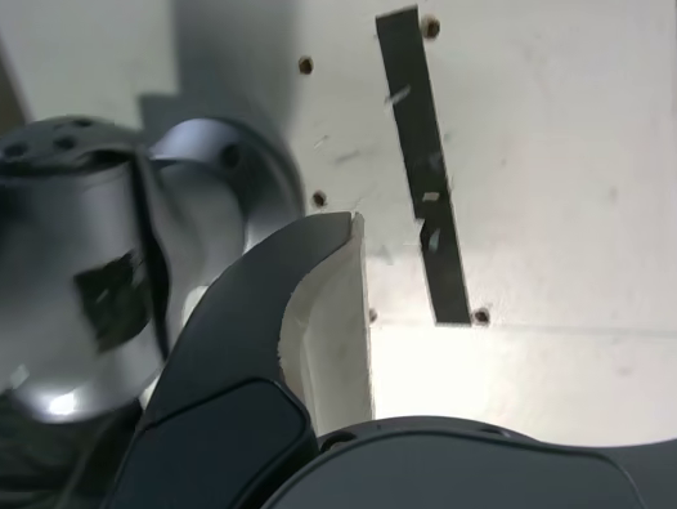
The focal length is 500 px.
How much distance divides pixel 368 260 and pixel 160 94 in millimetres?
161

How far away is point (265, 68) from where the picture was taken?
262 mm

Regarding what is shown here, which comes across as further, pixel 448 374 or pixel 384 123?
pixel 448 374

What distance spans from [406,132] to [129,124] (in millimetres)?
190

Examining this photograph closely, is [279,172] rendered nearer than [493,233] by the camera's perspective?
No

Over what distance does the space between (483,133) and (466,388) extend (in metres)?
0.137

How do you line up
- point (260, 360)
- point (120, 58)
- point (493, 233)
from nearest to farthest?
point (260, 360) → point (493, 233) → point (120, 58)

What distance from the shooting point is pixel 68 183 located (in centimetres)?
17.8

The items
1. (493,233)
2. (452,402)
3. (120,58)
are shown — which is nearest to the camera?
(493,233)

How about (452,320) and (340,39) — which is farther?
(452,320)

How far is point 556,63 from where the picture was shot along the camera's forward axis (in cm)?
19.5

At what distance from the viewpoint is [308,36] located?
0.800ft

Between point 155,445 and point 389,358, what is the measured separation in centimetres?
23.3

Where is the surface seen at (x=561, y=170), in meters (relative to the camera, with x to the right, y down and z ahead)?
(0.094, -0.035, 0.207)

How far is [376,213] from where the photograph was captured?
0.853ft

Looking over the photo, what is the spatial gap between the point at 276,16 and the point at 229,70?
4.1cm

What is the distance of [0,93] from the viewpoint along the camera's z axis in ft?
1.256

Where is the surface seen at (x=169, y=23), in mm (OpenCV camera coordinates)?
(-93, -127, 283)

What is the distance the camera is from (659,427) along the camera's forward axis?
22.4 cm

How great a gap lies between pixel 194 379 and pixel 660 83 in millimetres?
192

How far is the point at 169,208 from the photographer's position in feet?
0.750

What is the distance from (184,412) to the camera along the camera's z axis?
0.071 metres

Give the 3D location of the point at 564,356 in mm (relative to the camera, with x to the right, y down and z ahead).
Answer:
(109, 49, 236)
